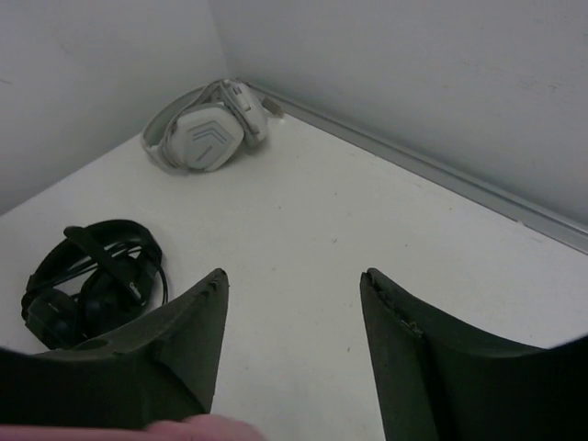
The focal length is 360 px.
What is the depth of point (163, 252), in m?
0.486
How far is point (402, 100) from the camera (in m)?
0.543
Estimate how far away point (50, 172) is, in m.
0.704
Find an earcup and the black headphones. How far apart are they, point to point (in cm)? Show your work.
Earcup: pixel (53, 319), depth ≈ 36.3 cm
Black headphones: pixel (113, 298), depth ≈ 37.7 cm
Gap in the image plane ≈ 5.8 cm
Depth gap = 37.7 - 36.3 = 1.4 cm
Total distance = √(gap in the image plane² + depth gap²) = √(5.8² + 1.4²) = 6.0 cm
